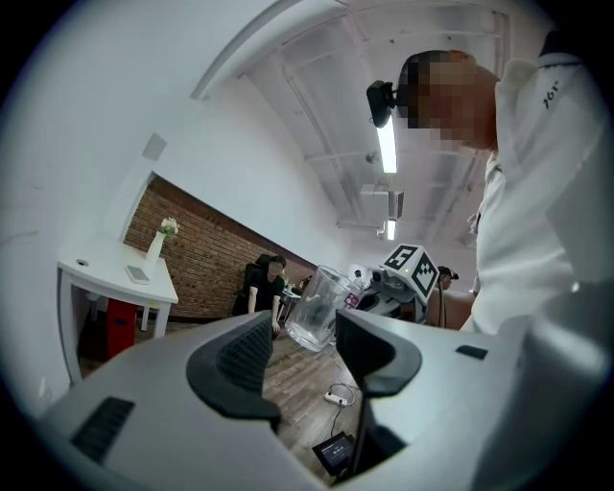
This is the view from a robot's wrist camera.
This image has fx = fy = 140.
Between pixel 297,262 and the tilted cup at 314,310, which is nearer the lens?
The tilted cup at 314,310
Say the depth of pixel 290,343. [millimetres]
1902 mm
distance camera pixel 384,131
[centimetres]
134.9 cm
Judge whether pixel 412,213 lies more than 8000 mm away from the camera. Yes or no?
No
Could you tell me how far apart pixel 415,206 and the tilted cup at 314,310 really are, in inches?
156.9 in
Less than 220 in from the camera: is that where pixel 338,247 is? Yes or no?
Yes
